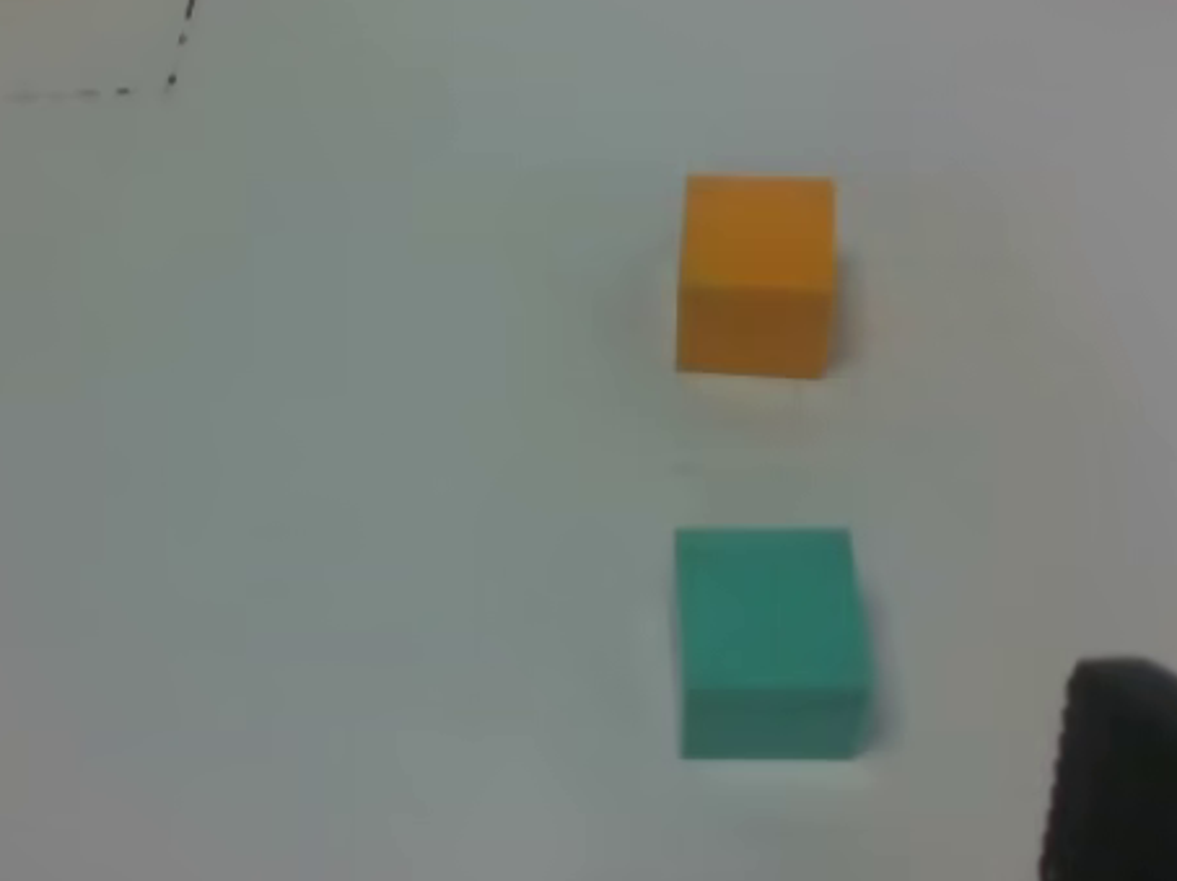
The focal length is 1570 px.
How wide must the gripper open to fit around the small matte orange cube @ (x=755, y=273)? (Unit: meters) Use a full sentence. A grasp on the small matte orange cube @ (x=755, y=273) requires a jaw opening of about 0.040 m.
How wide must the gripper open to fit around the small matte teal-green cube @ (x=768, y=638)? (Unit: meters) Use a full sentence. A grasp on the small matte teal-green cube @ (x=768, y=638) requires a jaw opening of about 0.041 m.
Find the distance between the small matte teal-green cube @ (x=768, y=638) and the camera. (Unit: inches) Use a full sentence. The small matte teal-green cube @ (x=768, y=638) lies at roughly 13.8 in from the camera.
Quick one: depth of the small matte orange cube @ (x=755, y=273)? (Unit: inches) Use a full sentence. From where the picture was taken, the small matte orange cube @ (x=755, y=273) is about 16.3 in away.
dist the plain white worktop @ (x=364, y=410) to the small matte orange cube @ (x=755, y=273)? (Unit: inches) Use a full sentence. The real-world distance between the plain white worktop @ (x=364, y=410) and the small matte orange cube @ (x=755, y=273) is approximately 4.4 in.
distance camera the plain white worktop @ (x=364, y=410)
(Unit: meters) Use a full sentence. From the viewpoint of this photo, the plain white worktop @ (x=364, y=410) is 0.439 m away.
